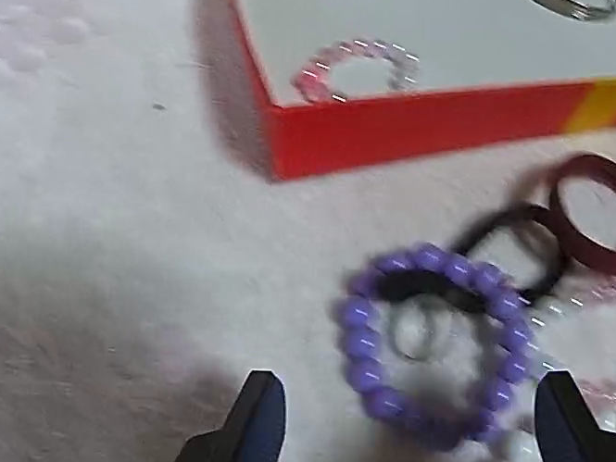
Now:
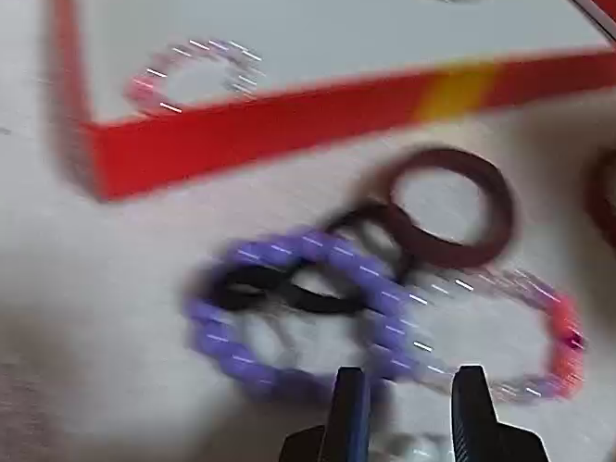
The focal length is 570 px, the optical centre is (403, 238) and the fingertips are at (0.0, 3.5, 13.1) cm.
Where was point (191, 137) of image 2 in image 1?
[363, 127]
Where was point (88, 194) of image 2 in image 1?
[255, 173]
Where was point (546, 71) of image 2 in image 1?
out of view
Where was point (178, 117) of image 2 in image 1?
[353, 106]
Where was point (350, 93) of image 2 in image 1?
[508, 98]
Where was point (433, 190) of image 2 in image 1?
[584, 196]
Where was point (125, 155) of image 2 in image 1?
[300, 138]
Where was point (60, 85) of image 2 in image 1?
[218, 70]
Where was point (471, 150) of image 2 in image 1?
out of view
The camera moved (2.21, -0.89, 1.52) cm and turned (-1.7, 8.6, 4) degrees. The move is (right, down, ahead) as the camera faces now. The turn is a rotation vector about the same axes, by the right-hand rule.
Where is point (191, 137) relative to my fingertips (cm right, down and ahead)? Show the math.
Match in image 1: (363, 127)
Lens distortion: too large to triangulate
Depth by eye ≈ 15.8 cm
Right of the camera ≈ -6.3 cm
Down from the camera ≈ -3.0 cm
Offset = (right, down, depth) - fingertips = (-6.3, -3.0, 15.8) - (0.0, 3.5, 13.1) = (-6.3, -6.5, 2.7) cm
Would the fingertips close on that exact spot? no
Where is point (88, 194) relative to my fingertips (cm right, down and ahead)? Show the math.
Match in image 1: (255, 173)
Lens distortion: too large to triangulate
Depth by eye ≈ 16.5 cm
Right of the camera ≈ -10.3 cm
Down from the camera ≈ -1.4 cm
Offset = (right, down, depth) - fingertips = (-10.3, -1.4, 16.5) - (0.0, 3.5, 13.1) = (-10.3, -4.9, 3.4) cm
Would the fingertips close on that exact spot? no
